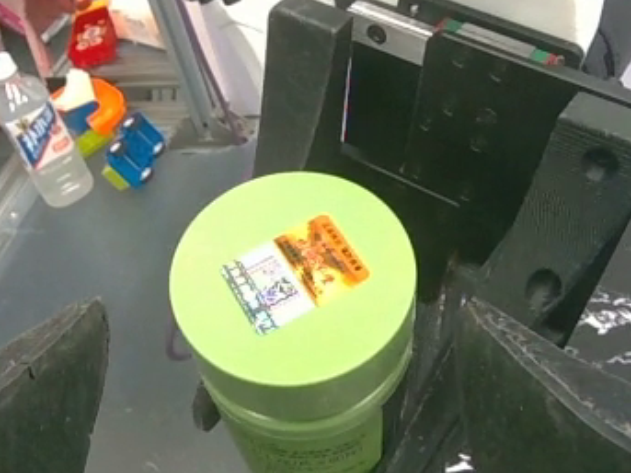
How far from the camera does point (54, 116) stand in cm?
81.8

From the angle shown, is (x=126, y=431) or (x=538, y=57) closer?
(x=538, y=57)

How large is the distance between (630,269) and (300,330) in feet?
1.999

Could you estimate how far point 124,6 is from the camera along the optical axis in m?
1.022

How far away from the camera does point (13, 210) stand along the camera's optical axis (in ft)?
2.963

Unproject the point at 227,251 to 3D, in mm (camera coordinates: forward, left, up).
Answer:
(147, 18, -3)

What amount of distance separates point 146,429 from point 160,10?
0.452m

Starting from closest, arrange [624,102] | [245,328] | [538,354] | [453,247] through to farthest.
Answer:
1. [538,354]
2. [245,328]
3. [624,102]
4. [453,247]

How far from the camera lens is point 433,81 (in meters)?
0.187

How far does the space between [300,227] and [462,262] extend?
0.290ft

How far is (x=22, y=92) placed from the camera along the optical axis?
79.1 centimetres

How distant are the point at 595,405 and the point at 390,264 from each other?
0.057m

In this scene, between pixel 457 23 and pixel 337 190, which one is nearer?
pixel 337 190

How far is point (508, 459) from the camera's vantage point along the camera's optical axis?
4.55 inches

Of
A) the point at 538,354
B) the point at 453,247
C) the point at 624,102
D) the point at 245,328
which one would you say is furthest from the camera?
the point at 453,247

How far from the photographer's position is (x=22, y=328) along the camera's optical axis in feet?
2.488

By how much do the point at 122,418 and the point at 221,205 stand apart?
1.819 feet

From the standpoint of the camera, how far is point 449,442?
0.189 m

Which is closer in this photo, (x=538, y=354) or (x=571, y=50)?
(x=538, y=354)

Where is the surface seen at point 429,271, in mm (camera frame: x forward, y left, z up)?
(232, -36, -11)

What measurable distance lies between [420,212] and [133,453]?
0.493m

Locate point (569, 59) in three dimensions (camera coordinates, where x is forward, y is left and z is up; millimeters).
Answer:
(174, -61, 42)

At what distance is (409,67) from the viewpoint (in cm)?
19.5
